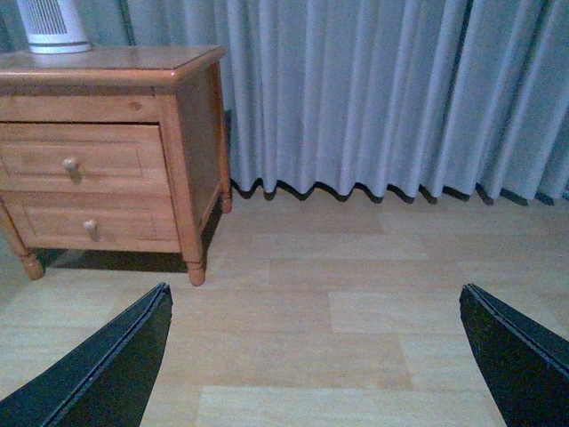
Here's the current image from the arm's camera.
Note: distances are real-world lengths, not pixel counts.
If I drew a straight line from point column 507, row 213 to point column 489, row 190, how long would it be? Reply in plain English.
Going straight from point column 507, row 213 to point column 489, row 190 covers 135 mm.

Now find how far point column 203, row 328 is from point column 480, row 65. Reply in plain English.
The direct distance between point column 480, row 65 and point column 203, row 328 works out to 949 mm.

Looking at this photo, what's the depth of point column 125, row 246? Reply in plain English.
The distance from the camera to point column 125, row 246 is 791 mm.

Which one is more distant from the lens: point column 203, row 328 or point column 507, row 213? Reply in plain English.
In this photo, of point column 203, row 328 and point column 507, row 213, the more distant one is point column 507, row 213.

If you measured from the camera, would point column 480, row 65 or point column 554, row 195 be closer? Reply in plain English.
Of point column 554, row 195 and point column 480, row 65, the one nearer the lens is point column 480, row 65.

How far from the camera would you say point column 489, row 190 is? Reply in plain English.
The camera is separated from point column 489, row 190 by 1095 mm.

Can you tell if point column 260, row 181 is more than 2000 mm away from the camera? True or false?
False

